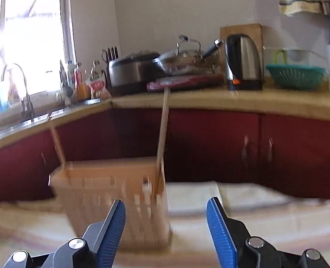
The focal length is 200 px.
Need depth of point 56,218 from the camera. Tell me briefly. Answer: The range from the camera to point 56,218 is 39.9 centimetres.
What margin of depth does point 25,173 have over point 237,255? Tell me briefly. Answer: The camera's distance to point 25,173 is greater than its distance to point 237,255 by 59.5 centimetres.
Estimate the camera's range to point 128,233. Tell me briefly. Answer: The camera is separated from point 128,233 by 28.3 centimetres.
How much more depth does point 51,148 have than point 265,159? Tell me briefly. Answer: Relative to point 265,159, point 51,148 is further back by 17.7 centimetres.
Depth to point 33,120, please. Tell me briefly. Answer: Point 33,120 lies at roughly 83.8 centimetres from the camera.
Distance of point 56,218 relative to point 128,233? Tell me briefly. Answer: The straight-line distance between point 128,233 and point 56,218 is 23.8 centimetres.
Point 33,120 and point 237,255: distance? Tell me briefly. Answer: Measured in 3D, the distance from point 33,120 to point 237,255 is 103.3 centimetres.
